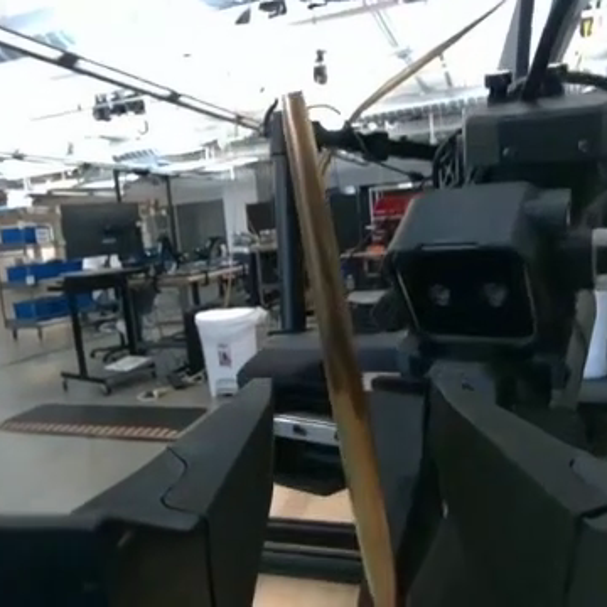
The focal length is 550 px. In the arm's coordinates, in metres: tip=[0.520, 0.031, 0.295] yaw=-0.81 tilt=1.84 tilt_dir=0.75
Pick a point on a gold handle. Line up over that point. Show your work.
Gold handle: at (380, 553)
Where the gripper would land: (355, 404)
Gap right in the picture ≈ 0.005 m
Gap up in the picture ≈ 0.011 m, after correcting for the viewing angle (in raw pixels, the point is below the landing spot)
Picture right, in the arm's axes = (cos(yaw), sin(yaw)) = (cos(-0.81), sin(-0.81)) = (0.689, -0.724)
Picture up, in the arm's axes = (-sin(yaw), cos(yaw)) = (0.724, 0.689)
Move = gap right · picture right + gap up · picture up = 0.005 · (0.689, -0.724) + 0.011 · (0.724, 0.689) = (0.011, 0.004) m
New position = tip + move = (0.520, 0.031) + (0.011, 0.004) = (0.531, 0.035) m
Length of the move = √(0.011² + 0.004²) = 0.012 m
Lined up before moving (within 0.02 m)? 0.012 < 0.02, so yes
